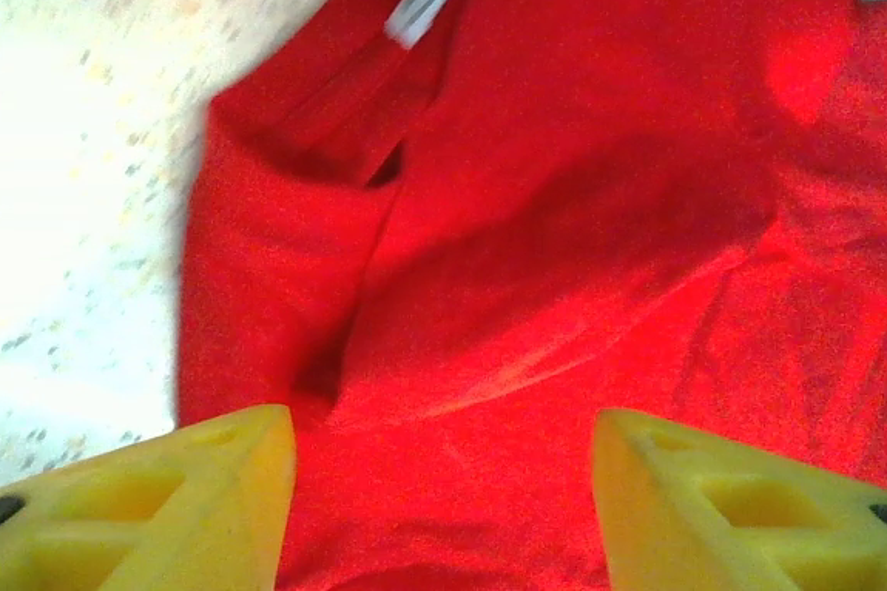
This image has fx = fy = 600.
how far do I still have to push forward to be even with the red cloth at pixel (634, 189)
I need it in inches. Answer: 5.8 inches
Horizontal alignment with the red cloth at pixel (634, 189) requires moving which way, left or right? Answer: right
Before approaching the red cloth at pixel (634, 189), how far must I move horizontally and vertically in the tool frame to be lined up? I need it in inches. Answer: right by 2.9 inches, then down by 0.9 inches
